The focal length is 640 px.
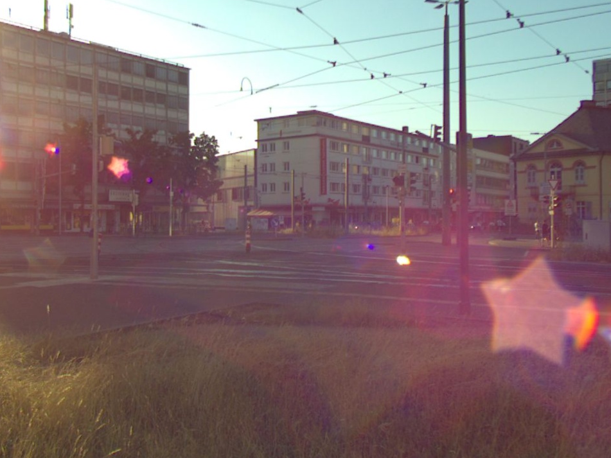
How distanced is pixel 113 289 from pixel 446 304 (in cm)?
592

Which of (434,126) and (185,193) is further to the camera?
(185,193)

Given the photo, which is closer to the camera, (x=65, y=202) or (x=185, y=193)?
(x=65, y=202)

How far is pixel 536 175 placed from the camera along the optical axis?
261 feet

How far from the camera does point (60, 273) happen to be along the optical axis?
51.2 feet

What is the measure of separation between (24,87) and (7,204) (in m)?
11.8

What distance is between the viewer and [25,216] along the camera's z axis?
58837 millimetres

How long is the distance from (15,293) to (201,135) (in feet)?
200

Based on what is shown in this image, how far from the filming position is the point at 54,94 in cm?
6126

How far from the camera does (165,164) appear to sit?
6489 centimetres

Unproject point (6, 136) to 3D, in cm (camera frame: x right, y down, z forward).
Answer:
(-2820, -846, 5694)

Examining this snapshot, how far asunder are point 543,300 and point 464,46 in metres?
4.36

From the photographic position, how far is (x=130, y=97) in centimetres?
6961

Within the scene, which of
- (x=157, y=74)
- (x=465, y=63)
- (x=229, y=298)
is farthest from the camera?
(x=157, y=74)

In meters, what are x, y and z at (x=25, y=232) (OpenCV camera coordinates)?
(-27.05, 0.48, 58.87)

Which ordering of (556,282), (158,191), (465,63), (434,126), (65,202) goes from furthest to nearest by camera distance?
(158,191)
(65,202)
(434,126)
(556,282)
(465,63)

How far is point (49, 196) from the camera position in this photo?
190ft

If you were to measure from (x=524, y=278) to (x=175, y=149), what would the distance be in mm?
63955

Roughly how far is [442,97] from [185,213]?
38.2m

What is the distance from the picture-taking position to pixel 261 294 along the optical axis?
1129cm

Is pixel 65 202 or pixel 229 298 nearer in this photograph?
pixel 229 298

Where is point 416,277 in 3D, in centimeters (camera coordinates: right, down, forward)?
(253, 108, 1566)

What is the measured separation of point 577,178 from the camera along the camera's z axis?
249 ft
